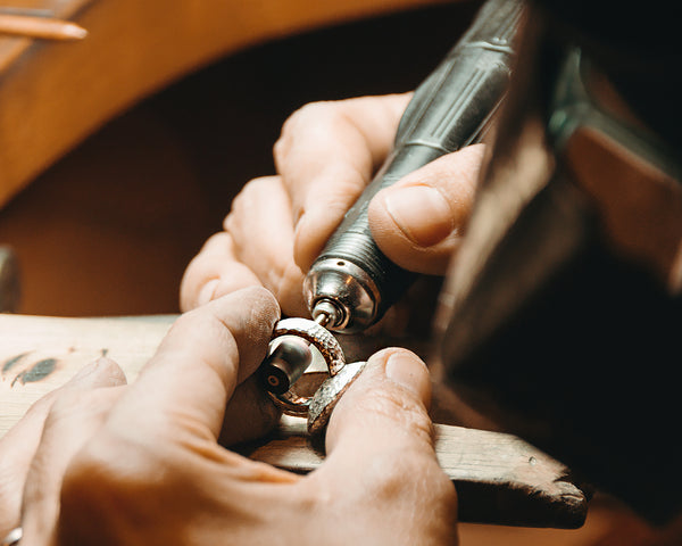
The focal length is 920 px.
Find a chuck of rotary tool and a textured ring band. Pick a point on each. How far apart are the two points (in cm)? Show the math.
Chuck of rotary tool: pixel (341, 295), depth ≈ 20.8 cm
Textured ring band: pixel (324, 349), depth ≈ 19.7 cm
Offset in the image plane ≈ 1.2 cm
Depth offset = 20.8 − 19.7 = 1.1 cm
Distance = √(offset in the image plane² + depth offset²) = √(1.2² + 1.1²) = 1.6 cm
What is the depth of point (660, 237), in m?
0.123
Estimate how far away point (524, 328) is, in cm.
13.1
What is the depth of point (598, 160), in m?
0.124
